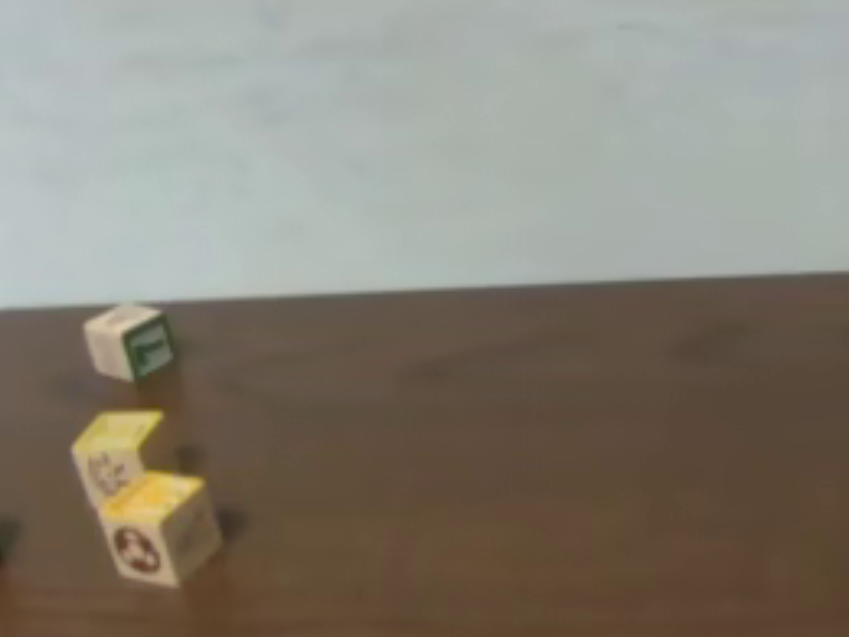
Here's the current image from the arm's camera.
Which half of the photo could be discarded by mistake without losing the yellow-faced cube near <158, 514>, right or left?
Right.
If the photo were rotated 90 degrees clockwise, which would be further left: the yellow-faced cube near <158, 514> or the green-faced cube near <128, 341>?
The yellow-faced cube.
